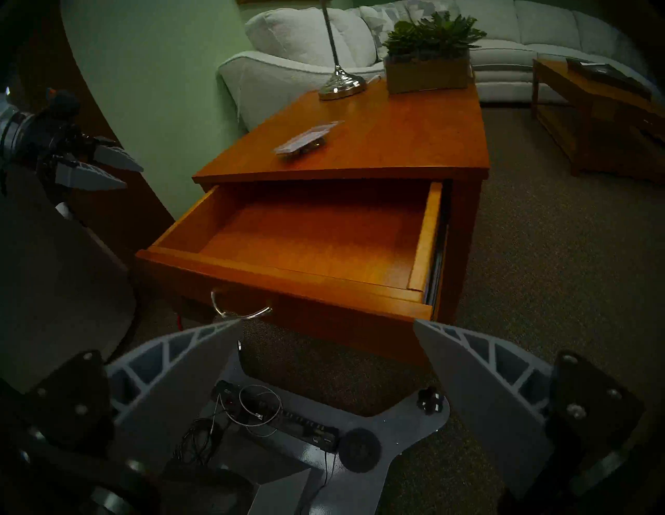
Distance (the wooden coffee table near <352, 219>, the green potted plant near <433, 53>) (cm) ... 44.5
